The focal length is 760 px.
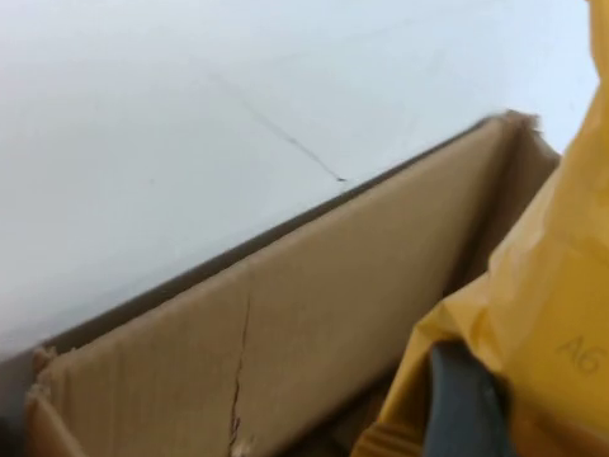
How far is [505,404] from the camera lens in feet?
0.351

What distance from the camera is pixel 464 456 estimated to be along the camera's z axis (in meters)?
0.082

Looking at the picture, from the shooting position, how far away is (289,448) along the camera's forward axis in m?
0.403

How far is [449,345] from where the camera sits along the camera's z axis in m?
0.111

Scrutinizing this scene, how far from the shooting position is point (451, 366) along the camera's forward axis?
0.103 meters
